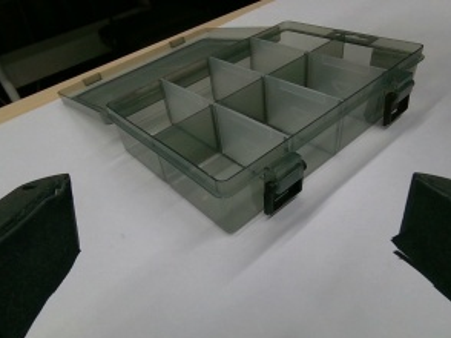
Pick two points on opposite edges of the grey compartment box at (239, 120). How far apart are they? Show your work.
Actual span ≈ 21.4 cm
Opposite edges: (143, 162), (418, 44)
Span in pixels = √((418 - 143)² + (162 - 44)²) = 299 px
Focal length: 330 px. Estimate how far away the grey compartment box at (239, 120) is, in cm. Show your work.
Depth = focal length × actual span / span in pixels = 330 × 21.4 / 299 = 23.6 cm
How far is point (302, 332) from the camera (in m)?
0.143
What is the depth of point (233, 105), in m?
0.230
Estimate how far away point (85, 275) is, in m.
0.181
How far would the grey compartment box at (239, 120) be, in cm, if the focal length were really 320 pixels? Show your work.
Depth = focal length × actual span / span in pixels = 320 × 21.4 / 299 = 22.9 cm
